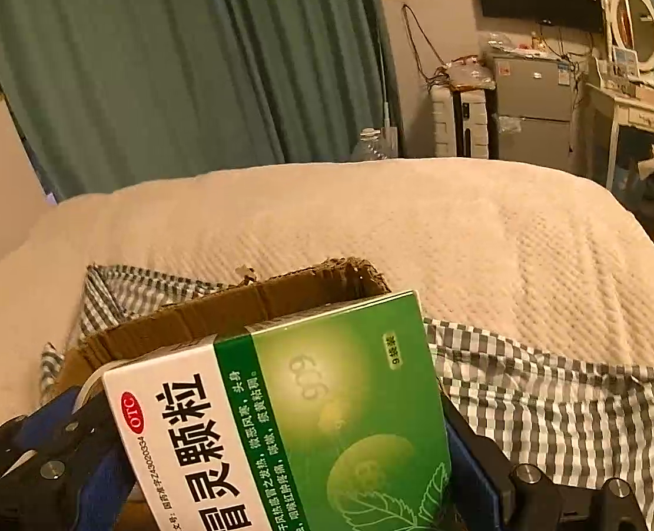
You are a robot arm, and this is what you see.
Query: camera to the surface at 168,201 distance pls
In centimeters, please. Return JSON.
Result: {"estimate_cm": 70.5}
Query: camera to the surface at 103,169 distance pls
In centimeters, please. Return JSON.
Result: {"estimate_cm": 126.5}
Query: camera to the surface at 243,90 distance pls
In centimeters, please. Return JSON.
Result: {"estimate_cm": 227.4}
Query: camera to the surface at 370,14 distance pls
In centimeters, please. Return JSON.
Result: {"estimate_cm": 186.3}
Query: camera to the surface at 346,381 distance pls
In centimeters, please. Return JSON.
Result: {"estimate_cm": 8.0}
